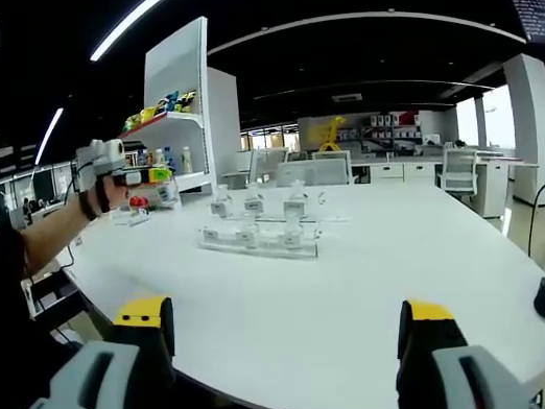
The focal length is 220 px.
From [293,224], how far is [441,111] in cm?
653.9

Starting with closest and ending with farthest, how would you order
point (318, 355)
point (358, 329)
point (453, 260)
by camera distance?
point (318, 355) → point (358, 329) → point (453, 260)

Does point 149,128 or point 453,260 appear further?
point 149,128

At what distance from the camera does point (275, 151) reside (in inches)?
72.54

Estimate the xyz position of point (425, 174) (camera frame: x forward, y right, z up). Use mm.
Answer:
(2053, 1734, 329)

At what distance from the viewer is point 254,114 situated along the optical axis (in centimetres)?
557.3

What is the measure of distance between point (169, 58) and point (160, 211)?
1.196m

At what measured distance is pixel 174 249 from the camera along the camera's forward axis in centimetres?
58.8

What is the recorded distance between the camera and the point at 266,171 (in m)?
1.877

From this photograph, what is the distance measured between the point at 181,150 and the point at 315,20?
8.035 feet

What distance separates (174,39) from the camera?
1244 millimetres

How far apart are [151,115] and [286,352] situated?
60.34 inches

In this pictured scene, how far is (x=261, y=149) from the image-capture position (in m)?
1.713

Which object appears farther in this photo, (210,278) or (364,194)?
(364,194)

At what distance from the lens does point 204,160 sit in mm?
1367

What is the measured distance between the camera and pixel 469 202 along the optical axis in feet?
6.907

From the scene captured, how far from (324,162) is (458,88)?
5.793 meters

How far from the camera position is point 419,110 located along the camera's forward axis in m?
4.666

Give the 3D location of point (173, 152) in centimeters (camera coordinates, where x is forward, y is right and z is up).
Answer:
(142.1, -70.4, 35.9)

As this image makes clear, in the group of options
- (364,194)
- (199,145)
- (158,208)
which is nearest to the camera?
(364,194)

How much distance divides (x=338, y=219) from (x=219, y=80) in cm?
360.6

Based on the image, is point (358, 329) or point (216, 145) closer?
point (358, 329)

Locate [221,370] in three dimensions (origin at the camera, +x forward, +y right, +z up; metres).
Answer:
(0.205, -0.065, -0.201)
